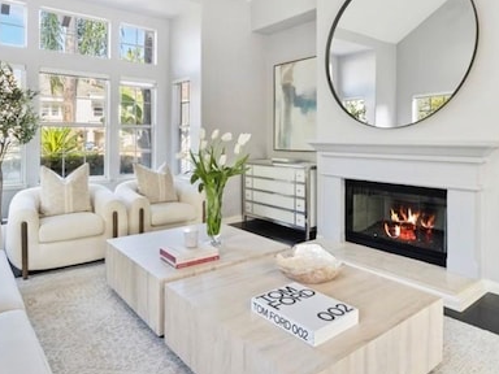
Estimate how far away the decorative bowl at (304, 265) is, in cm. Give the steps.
Edges: (276, 263), (342, 264)
Physical span ≈ 35.7 cm
Apparent span = √((342 - 276)² + (264 - 263)²) = 66 px
Focal length ≈ 360 px
Distance = focal length · physical span / apparent span = 360 · 35.7 / 66 = 194.7 cm
